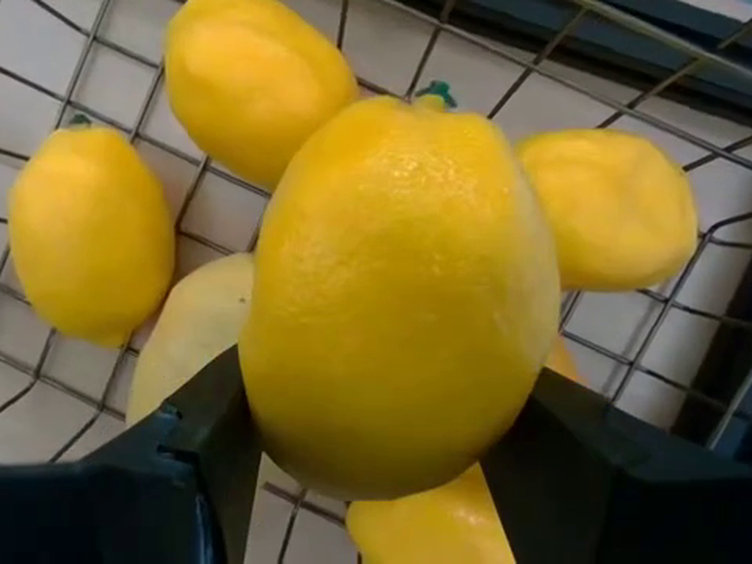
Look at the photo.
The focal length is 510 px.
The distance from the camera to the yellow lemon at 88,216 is 6 inches.
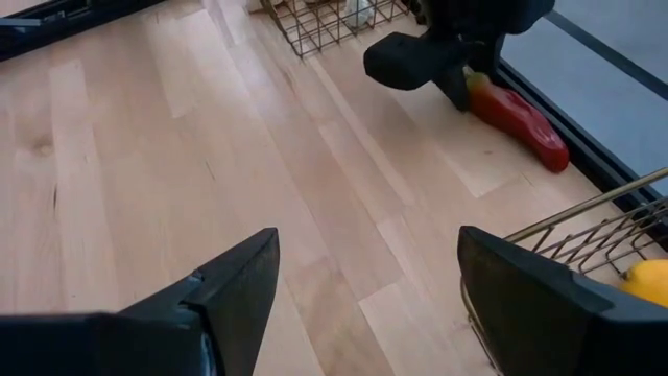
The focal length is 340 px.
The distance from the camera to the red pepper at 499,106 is 13 inches.
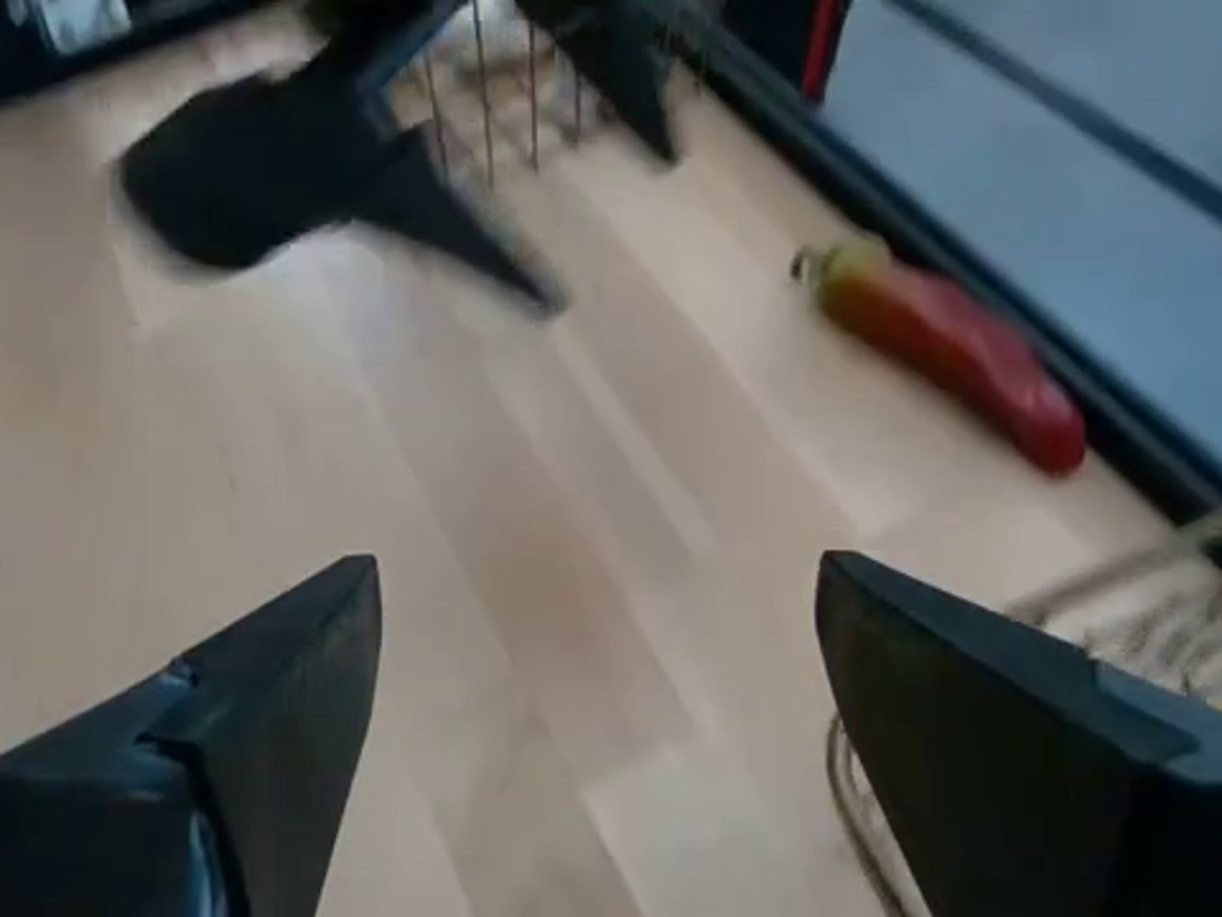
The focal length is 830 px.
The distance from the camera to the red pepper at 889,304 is 13 inches.
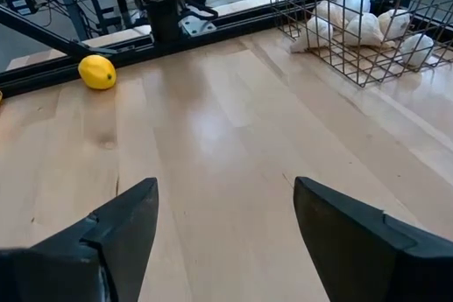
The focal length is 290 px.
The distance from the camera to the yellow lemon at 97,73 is 17 inches.
